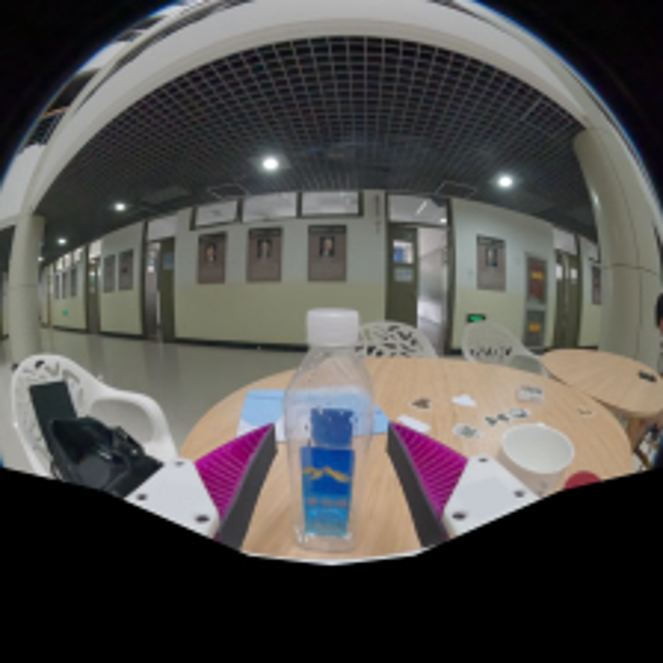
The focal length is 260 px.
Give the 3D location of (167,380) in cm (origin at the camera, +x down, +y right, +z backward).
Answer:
(62.1, -205.8, -271.9)

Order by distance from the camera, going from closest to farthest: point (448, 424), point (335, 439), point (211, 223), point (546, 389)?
point (335, 439)
point (448, 424)
point (546, 389)
point (211, 223)

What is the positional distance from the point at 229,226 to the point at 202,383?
9.382ft

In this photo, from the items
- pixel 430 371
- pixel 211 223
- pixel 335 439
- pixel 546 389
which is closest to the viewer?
pixel 335 439

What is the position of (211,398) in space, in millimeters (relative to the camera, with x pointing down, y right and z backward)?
(703, -1255, -2435)

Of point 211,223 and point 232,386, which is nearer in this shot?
point 232,386

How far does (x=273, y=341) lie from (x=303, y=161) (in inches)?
116.92

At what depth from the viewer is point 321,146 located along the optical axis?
8.027ft

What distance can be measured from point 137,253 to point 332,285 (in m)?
4.287

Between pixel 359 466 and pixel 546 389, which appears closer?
pixel 359 466

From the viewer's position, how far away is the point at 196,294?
4.374m

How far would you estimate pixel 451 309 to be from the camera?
439.0cm

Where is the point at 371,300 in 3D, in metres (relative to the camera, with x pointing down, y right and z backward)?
(-0.507, 0.662, -4.304)

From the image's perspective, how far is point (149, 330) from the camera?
4.569 metres

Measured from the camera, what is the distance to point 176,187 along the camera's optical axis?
2.923 metres

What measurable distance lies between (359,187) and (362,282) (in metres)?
1.608

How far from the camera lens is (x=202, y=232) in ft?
13.653

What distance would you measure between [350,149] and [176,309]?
4.195 meters

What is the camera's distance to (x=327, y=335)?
168 millimetres

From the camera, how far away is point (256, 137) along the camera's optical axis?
2103 mm

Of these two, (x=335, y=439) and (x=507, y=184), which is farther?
(x=507, y=184)

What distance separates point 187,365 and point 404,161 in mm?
4143

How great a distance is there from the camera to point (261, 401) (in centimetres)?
51.3
